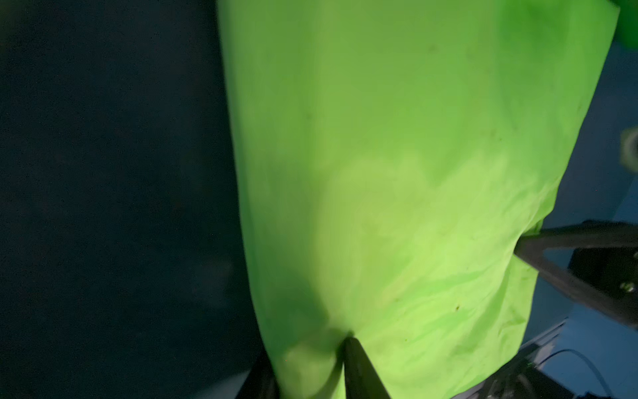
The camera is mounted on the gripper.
Input: What's the distance to the spot at 427,56 from the camera position?
Output: Approx. 60 mm
Input: Q: distance between the spot at 482,166 and the spot at 427,56?
Output: Approx. 46 mm
Input: How far is the spot at 200,238 from where the picture was taken?
Output: Approx. 70 mm
